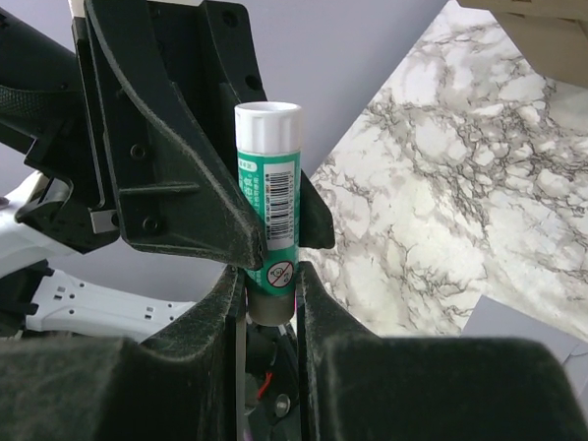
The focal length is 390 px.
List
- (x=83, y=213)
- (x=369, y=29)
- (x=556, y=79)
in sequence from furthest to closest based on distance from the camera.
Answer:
(x=369, y=29), (x=556, y=79), (x=83, y=213)

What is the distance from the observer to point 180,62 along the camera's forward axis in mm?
168

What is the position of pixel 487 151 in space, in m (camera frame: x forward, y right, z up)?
(0.472, 0.238, 0.085)

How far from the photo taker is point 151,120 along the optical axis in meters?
0.133

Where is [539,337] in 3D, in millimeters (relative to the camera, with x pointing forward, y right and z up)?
(345, 222, -105)

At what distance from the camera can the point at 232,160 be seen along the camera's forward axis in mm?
164

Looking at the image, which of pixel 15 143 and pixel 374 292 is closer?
pixel 15 143

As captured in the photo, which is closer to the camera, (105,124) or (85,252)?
(105,124)

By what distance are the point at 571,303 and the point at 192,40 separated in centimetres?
37.0

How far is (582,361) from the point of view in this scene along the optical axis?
0.314 m

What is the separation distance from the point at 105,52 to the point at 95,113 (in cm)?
3.2

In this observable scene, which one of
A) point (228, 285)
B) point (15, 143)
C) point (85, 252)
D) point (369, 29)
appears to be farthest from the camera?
point (369, 29)

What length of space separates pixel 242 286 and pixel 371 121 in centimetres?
62.0

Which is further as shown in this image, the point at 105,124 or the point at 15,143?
the point at 15,143

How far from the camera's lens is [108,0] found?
0.462 feet

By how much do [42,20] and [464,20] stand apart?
0.637 m

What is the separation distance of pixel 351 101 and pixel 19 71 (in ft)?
2.066

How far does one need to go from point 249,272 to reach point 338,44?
666 mm

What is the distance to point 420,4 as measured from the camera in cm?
70.2

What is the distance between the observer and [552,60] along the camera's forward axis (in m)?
0.397

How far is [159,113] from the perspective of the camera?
131mm

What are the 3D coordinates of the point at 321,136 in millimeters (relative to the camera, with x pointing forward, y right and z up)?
(769, 54, 168)

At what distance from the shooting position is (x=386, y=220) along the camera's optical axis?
0.551 meters
